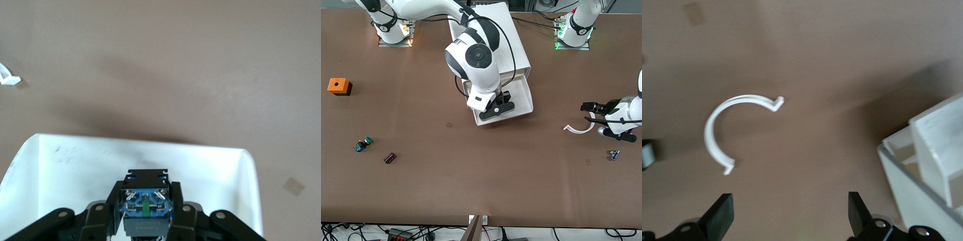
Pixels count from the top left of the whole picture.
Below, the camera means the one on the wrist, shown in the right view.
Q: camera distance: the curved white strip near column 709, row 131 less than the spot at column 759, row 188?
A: Yes
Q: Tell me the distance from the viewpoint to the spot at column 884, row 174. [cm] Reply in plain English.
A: The spot at column 884, row 174 lies at roughly 54.3 centimeters from the camera.
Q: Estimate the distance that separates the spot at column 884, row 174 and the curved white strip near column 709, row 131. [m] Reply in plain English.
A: Taking depth into account, the spot at column 884, row 174 and the curved white strip near column 709, row 131 are 0.461 meters apart.
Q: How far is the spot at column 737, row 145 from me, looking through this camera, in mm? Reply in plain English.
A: The spot at column 737, row 145 has a depth from the camera of 407 millimeters.
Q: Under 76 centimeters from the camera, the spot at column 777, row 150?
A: Yes
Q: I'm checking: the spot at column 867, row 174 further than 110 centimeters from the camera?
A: No
